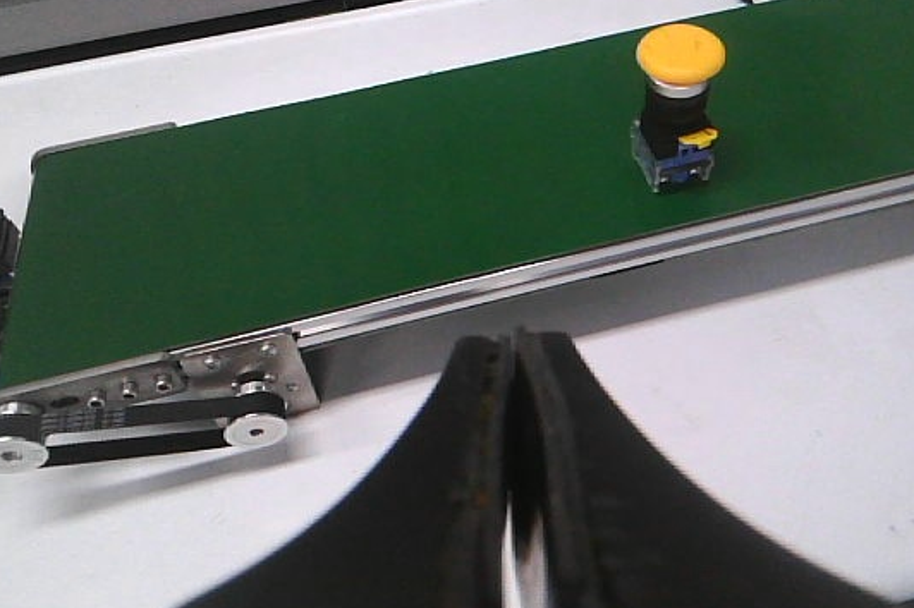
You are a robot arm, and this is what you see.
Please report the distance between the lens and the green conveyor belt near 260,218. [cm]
41.8
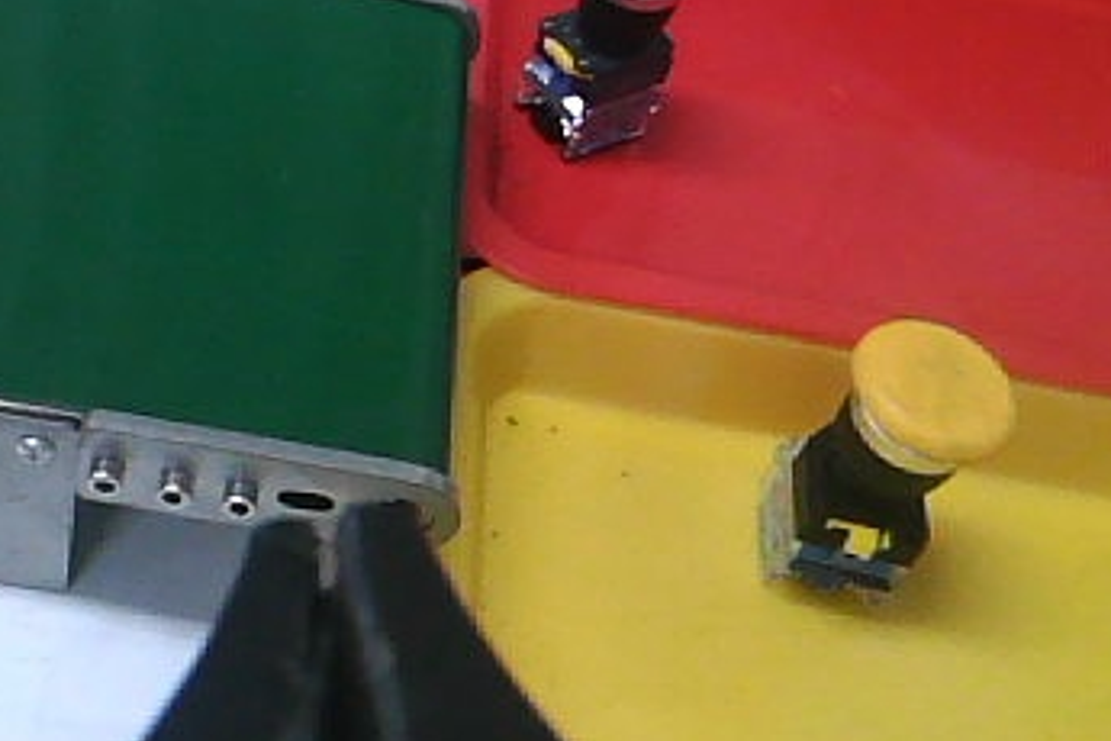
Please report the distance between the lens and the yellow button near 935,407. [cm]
35.5
